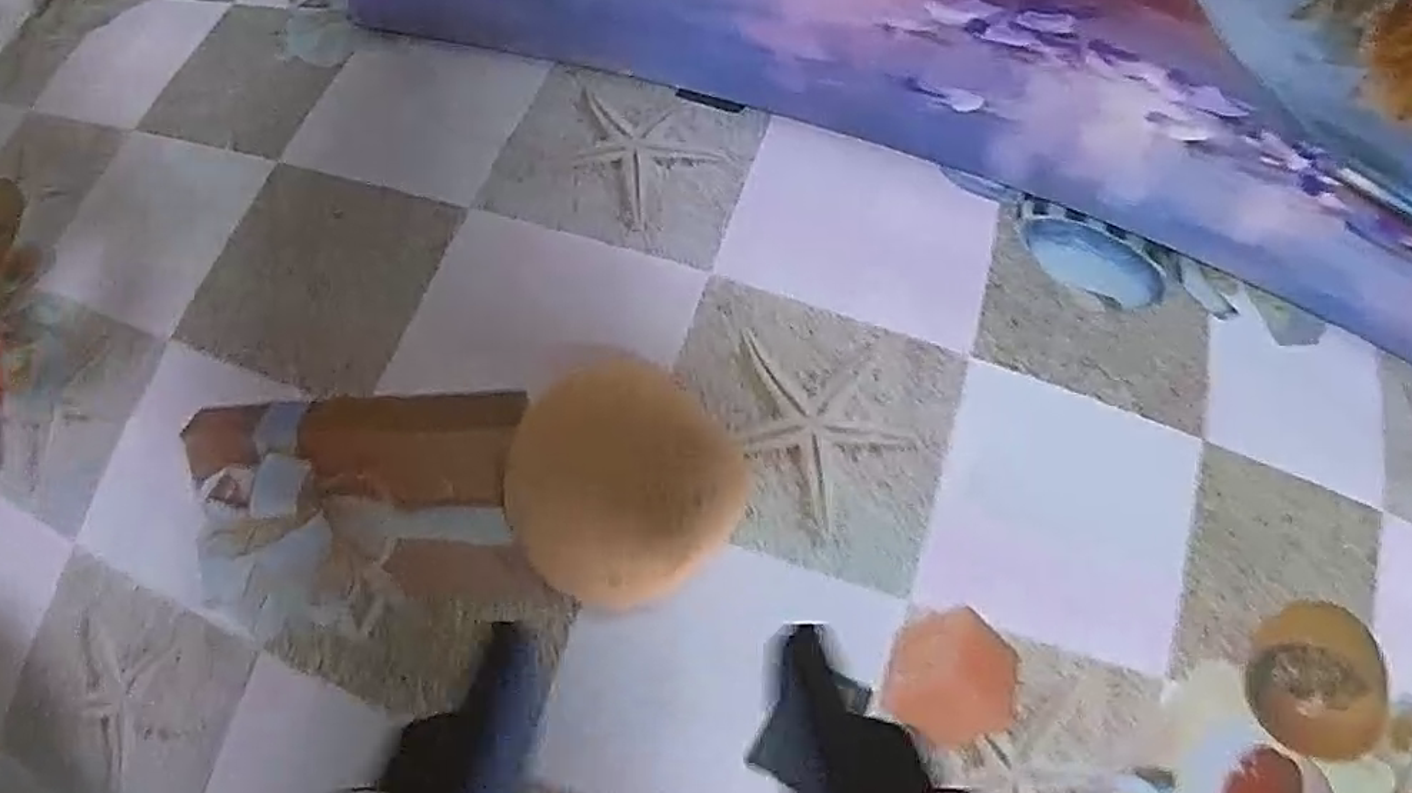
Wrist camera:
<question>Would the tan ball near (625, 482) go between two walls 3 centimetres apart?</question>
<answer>no</answer>
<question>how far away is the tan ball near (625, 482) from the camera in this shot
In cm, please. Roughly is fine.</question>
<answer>~19 centimetres</answer>
